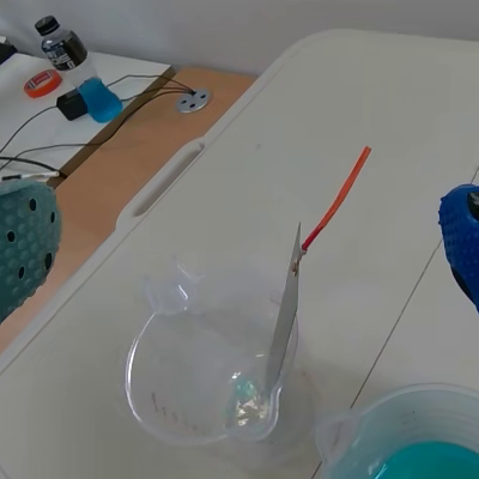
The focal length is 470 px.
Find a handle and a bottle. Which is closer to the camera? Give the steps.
Handle: at (192, 150), depth ≈ 49.9 cm
Bottle: at (64, 48), depth ≈ 85.1 cm
Depths: 49.9 < 85.1
Closer to the camera: handle
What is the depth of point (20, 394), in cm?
34.9
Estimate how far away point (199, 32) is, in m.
0.932
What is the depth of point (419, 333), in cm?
30.3
